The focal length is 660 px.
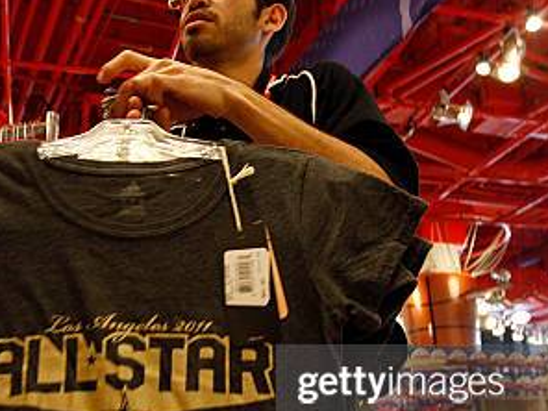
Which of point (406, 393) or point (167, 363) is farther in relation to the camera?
point (406, 393)

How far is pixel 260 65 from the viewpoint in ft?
5.13

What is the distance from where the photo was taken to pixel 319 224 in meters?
0.99

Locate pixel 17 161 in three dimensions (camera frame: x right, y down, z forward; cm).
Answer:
(-40, -7, 99)

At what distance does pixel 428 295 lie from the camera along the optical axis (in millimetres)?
5229

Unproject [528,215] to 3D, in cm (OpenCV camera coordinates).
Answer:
(363, 19, 1034)

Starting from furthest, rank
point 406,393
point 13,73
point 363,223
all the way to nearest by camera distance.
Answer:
point 13,73 → point 406,393 → point 363,223

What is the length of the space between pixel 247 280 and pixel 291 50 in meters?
5.57

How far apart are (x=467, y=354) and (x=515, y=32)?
269 centimetres

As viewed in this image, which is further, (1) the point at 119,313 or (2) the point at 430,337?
(2) the point at 430,337

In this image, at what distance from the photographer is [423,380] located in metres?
1.59

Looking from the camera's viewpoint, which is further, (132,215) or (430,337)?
(430,337)

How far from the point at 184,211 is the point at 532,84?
7.17m

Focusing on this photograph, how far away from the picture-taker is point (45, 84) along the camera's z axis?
643 centimetres

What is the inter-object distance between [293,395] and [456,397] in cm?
105

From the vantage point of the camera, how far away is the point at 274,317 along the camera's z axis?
0.92m

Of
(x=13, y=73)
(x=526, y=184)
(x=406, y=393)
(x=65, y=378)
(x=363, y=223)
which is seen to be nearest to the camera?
(x=65, y=378)

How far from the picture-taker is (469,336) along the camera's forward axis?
4.98 metres

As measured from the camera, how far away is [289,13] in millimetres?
1639

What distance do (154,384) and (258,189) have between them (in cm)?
34

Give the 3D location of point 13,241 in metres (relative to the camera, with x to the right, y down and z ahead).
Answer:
(-0.37, 0.05, 0.91)

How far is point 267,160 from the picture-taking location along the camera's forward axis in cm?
105

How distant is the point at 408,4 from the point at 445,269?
2768 millimetres
